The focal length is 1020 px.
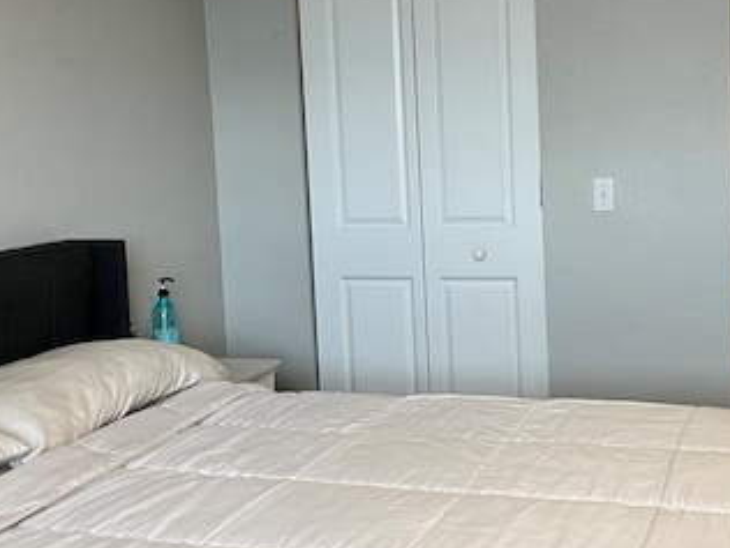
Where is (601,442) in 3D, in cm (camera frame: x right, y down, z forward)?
(49, 35, 212)

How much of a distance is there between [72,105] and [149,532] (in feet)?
5.45

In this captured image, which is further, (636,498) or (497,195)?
(497,195)

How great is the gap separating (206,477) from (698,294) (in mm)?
1890

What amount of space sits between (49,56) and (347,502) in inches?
69.1

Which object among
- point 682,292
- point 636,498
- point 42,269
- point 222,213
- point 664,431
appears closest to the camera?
point 636,498

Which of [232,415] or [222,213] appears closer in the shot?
[232,415]

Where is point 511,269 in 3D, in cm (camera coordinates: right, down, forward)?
(52, -2, 355)

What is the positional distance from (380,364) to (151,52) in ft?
4.54

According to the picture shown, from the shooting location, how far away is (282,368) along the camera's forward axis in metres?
3.91

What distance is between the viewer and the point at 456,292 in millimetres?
3644

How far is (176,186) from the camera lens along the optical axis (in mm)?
3627

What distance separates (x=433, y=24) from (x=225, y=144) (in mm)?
929

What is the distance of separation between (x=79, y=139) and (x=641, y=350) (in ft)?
6.33

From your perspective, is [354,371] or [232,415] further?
[354,371]

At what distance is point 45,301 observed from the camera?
280 cm

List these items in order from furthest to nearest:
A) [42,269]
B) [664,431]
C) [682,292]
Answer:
[682,292] → [42,269] → [664,431]

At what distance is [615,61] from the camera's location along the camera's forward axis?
10.8ft

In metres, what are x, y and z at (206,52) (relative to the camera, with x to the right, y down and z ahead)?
(-0.59, -0.84, 3.81)

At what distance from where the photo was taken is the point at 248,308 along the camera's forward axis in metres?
3.93

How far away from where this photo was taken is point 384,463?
2081 mm

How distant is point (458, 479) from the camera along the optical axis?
1.96m

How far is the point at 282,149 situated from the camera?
3.80 m
